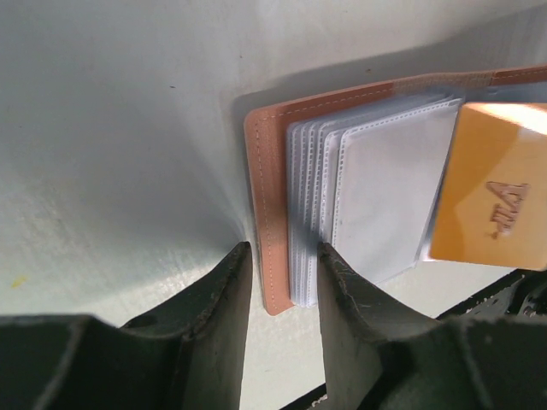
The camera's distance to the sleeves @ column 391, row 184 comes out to 14.0 centimetres.
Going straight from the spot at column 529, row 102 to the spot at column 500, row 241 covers 6.1 centimetres.
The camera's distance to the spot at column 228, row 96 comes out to 11.7 centimetres.
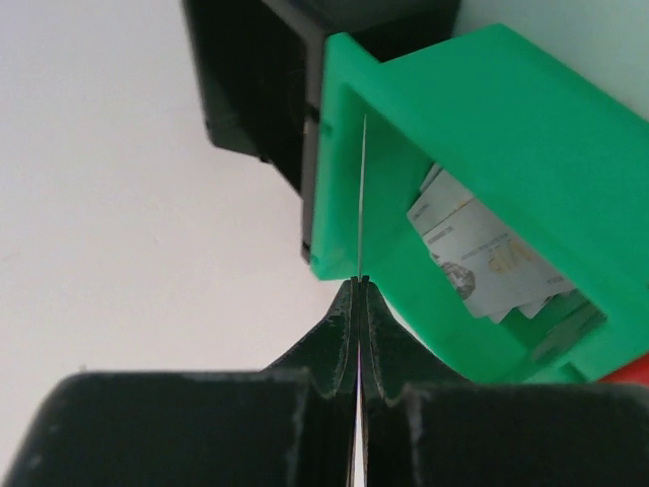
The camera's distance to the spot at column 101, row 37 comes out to 32.8 centimetres.
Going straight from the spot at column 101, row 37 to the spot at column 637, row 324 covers 36.9 centimetres.
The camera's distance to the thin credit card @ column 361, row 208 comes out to 20.9 centimetres.
